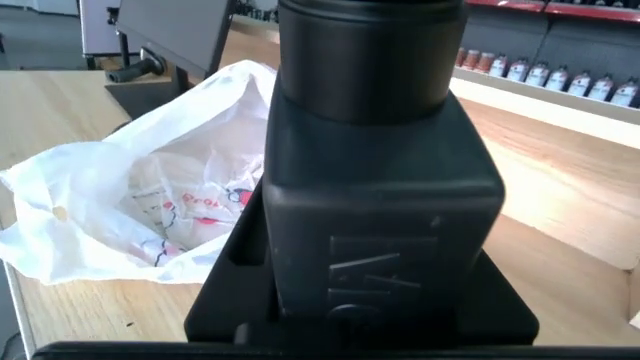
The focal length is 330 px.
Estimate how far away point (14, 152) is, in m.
0.409
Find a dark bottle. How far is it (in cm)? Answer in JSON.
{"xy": [383, 188], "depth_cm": 5.0}
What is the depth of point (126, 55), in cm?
109.0
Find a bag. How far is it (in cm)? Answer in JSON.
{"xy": [132, 199], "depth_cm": 35.3}
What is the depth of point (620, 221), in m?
0.366
